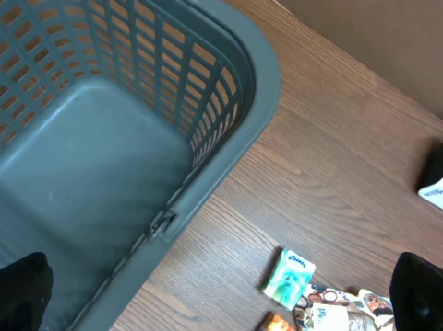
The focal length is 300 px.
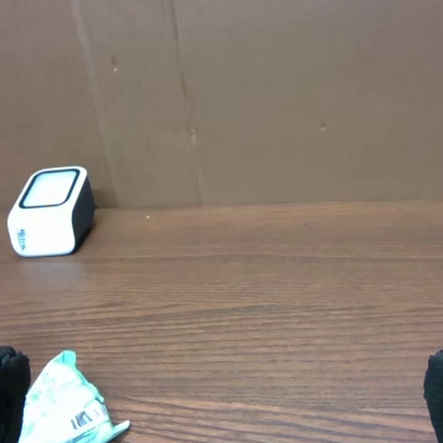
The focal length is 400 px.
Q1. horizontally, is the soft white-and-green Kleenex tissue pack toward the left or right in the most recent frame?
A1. left

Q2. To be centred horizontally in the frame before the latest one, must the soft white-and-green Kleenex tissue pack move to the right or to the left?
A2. left

